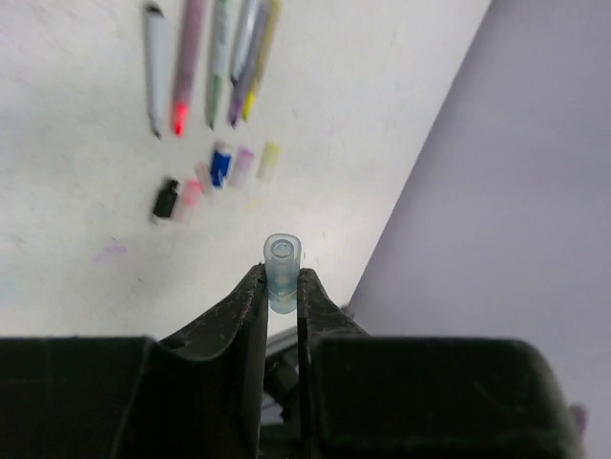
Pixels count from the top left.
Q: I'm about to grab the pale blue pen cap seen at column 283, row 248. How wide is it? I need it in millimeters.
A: About 11 millimeters across.
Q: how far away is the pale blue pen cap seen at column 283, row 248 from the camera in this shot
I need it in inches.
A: The pale blue pen cap seen at column 283, row 248 sits about 5.0 inches away.
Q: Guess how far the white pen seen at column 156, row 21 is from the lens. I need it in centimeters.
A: 24.2 centimeters from the camera.
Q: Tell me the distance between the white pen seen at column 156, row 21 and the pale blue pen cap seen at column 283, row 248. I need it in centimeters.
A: It comes to 20.3 centimeters.
